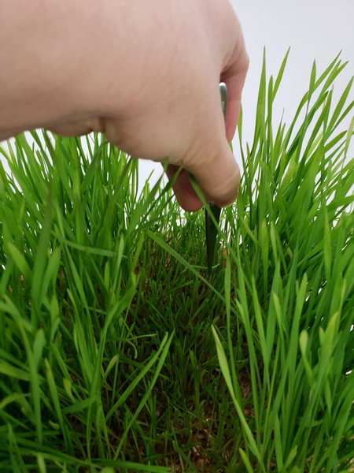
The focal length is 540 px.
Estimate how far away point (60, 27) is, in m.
0.181
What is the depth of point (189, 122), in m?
0.222
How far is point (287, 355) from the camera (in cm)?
19.9
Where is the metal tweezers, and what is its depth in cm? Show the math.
Pixel: (214, 208)
Opposite edges: (209, 273), (223, 83)
Size in the image = √((223 − 209)² + (273 − 83)²) = 191 px
Physical size ≈ 10.5 cm
Distance from the camera = focal length × physical size / size in the image = 540 × 10.5 / 191 = 29.7 cm
